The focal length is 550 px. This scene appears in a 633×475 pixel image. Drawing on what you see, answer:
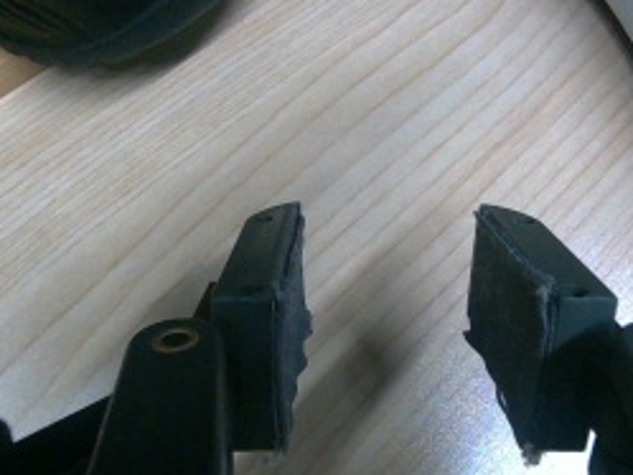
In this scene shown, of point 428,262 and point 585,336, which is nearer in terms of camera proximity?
point 585,336

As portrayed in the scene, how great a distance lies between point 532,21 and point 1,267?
16.1 cm

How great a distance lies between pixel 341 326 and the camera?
0.131 m

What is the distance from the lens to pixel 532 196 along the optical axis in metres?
0.142

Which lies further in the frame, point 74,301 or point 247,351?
point 74,301

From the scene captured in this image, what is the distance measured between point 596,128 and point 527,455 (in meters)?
0.103

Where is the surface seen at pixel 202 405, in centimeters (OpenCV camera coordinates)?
(-1.2, 1.8, 6.1)

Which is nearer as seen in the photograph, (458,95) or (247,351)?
(247,351)

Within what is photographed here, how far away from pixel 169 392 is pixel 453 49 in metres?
0.132

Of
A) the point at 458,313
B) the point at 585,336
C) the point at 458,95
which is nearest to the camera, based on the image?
the point at 585,336

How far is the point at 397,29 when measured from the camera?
0.528ft

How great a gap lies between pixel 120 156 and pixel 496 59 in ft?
0.356

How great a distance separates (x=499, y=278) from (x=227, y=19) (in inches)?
4.61

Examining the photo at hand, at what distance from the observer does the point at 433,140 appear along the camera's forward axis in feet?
0.485

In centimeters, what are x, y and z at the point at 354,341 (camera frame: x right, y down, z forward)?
(0.9, 2.4, 13.0)

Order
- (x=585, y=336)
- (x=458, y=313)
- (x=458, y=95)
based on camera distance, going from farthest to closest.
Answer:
(x=458, y=95) > (x=458, y=313) > (x=585, y=336)

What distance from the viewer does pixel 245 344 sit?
7.5cm

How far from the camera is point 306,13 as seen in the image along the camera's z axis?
0.163m

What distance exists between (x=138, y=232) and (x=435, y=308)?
76 millimetres

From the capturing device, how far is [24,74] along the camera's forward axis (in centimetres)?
15.3

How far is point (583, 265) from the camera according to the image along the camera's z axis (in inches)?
3.09

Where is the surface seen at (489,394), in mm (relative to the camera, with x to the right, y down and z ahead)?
(40, 36, 125)

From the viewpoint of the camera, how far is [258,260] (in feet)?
0.271
